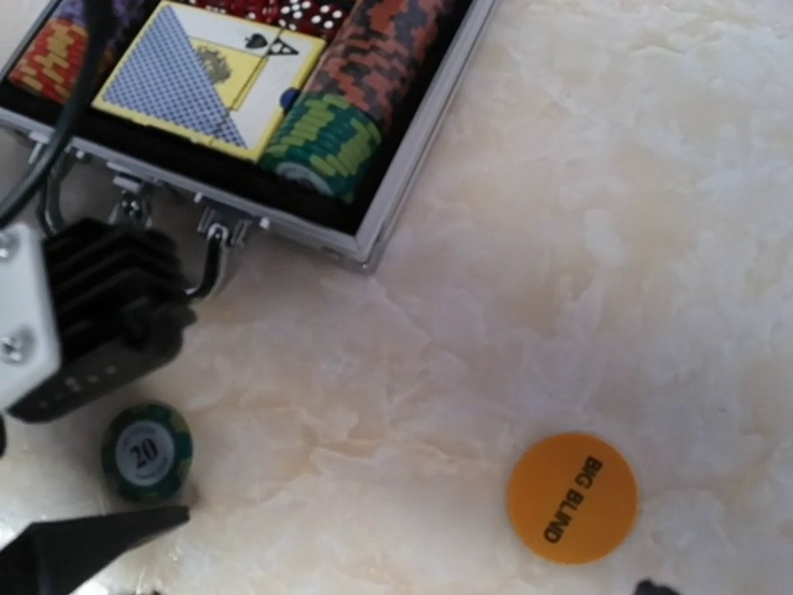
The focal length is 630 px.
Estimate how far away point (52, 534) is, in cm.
15.7
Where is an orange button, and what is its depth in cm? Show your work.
Location: (571, 492)
Endpoints: (572, 434), (572, 563)
Apparent size = 563 − 434 = 129 px
True size ≈ 4.8 cm
Depth = focal length × true size / apparent size = 630 × 4.8 / 129 = 23.4 cm
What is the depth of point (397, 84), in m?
0.239
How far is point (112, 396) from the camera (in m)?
0.251
